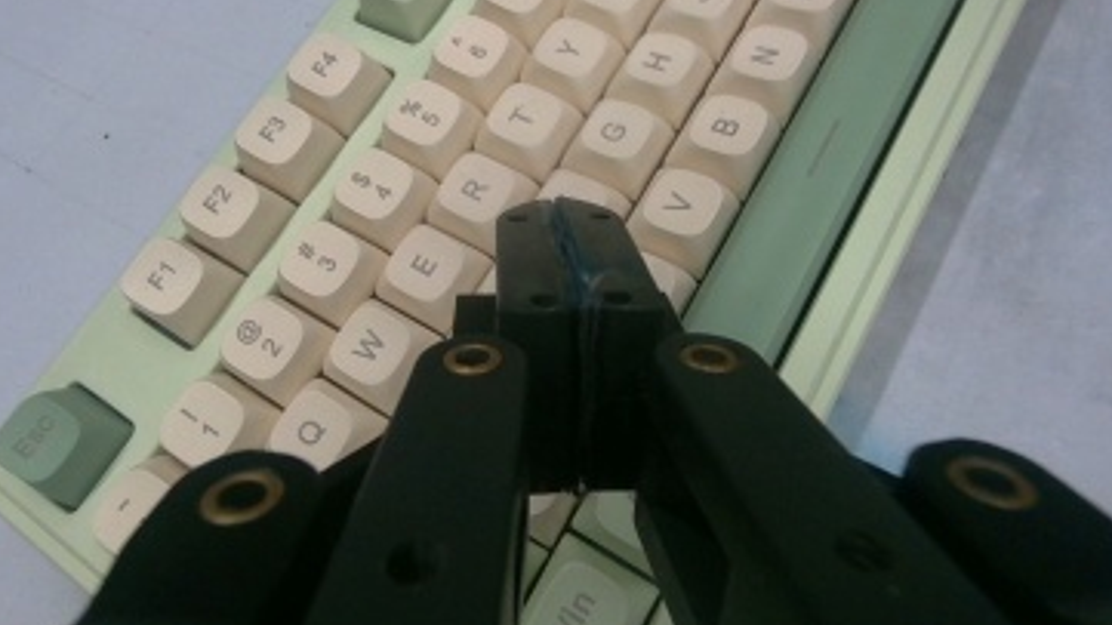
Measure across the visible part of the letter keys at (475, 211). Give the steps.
Actual size ≈ 1.8 cm
Endpoints: (461, 239), (501, 163)
Size in the image = √((501 - 461)² + (239 - 163)²) = 86 px
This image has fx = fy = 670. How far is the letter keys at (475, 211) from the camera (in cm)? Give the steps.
Distance = focal length × actual size / size in the image = 670 × 1.8 / 86 = 14.0 cm
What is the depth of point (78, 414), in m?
0.129
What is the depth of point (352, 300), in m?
0.132
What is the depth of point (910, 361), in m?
0.134
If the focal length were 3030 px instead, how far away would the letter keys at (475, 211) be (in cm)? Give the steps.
Distance = focal length × actual size / size in the image = 3030 × 1.8 / 86 = 63.4 cm
